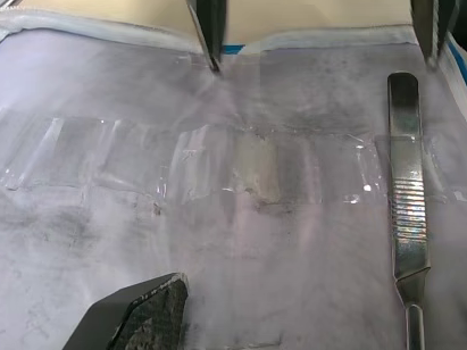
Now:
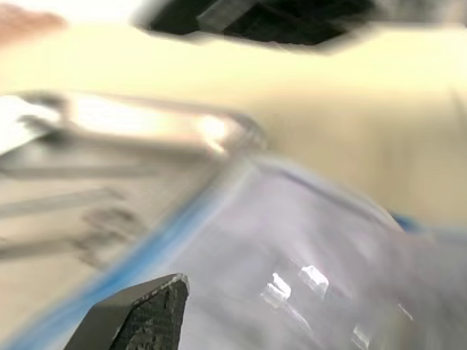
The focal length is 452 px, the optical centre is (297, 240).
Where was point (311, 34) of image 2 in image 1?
out of view
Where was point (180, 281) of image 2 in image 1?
on the gripper
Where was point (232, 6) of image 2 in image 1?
out of view
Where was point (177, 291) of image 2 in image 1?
on the gripper
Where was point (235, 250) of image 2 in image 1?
out of view
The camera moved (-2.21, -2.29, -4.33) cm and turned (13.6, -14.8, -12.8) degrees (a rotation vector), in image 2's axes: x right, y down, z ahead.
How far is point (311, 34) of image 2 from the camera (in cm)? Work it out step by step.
Match in image 1: out of view, so can't triangulate
Depth ~ 20.0 cm
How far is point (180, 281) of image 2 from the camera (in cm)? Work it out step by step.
Match in image 1: it moves with the camera, so can't triangulate
Depth ~ 9.8 cm
